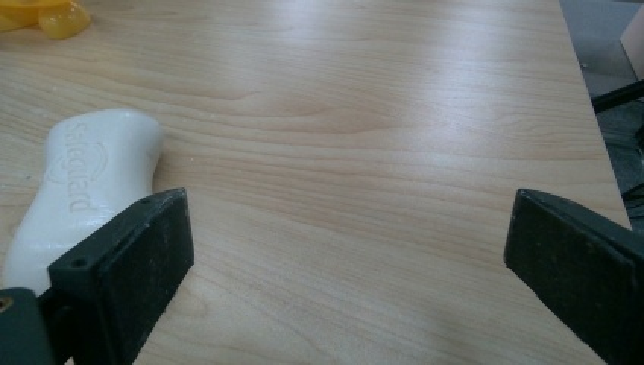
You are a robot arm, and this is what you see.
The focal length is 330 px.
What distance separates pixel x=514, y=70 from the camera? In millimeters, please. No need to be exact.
approx. 221 millimeters
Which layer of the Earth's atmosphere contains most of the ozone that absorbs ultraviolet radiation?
The stratosphere contains most of the ozone that absorbs ultraviolet radiation.
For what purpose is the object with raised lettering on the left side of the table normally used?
It is normally used for washing the hands and body.
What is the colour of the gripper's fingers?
The gripper's fingers are black.
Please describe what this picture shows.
The picture shows a white bar of soap on a light wood-grain table, with two black gripper fingers in the foreground and part of a yellow object in the upper left corner.
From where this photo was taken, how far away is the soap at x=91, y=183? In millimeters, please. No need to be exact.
approx. 120 millimeters
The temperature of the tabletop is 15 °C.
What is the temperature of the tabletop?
The temperature of the tabletop is 15 °C.
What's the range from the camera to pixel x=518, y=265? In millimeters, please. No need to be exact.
approx. 87 millimeters
